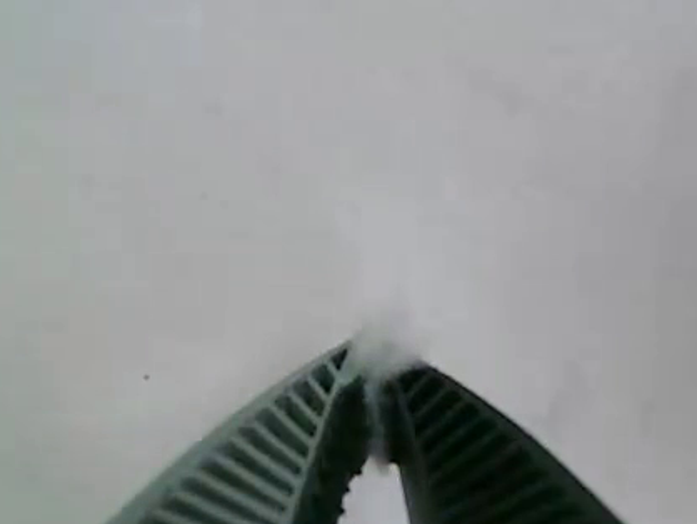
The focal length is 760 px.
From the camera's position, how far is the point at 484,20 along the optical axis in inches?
4.62

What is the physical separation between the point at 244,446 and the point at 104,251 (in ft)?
0.173

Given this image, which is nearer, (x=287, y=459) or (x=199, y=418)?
(x=287, y=459)

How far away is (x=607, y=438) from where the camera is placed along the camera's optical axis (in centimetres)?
13.8

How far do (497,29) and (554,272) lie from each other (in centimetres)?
4.2

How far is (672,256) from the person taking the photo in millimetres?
125

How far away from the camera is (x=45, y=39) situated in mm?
129

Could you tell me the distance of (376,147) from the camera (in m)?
0.126

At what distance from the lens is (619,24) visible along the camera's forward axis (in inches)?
4.52

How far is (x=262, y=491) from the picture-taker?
0.099 m

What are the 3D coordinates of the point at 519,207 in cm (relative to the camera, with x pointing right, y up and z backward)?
(2.9, 0.9, -12.6)

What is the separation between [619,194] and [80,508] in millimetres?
118

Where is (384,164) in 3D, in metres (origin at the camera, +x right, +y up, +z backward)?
(0.006, 0.016, -0.127)

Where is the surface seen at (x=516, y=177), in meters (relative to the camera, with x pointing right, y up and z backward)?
(0.028, 0.014, -0.124)

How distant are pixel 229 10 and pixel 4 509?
0.107 m

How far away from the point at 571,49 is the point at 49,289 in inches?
3.98

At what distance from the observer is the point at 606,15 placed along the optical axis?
115 millimetres

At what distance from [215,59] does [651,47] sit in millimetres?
70

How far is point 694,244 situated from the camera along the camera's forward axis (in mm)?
124
